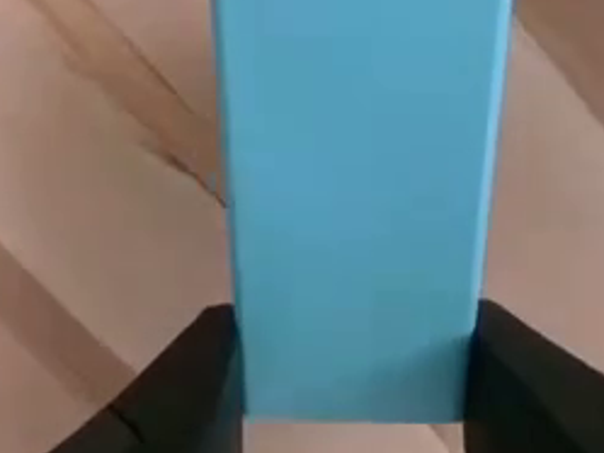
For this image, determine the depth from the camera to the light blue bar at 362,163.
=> 0.084 m
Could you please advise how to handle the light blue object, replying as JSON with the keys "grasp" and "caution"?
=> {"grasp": "Hold it by its two opposite long sides with even pressure.", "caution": "Move it slowly and avoid squeezing harder than needed, as its firmness is not clear from the photo."}
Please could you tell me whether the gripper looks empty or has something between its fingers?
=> It is not empty, as there is a light blue object between its fingers.
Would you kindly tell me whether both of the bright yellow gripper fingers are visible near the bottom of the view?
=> Both fingers are visible, but they are black rather than bright yellow.
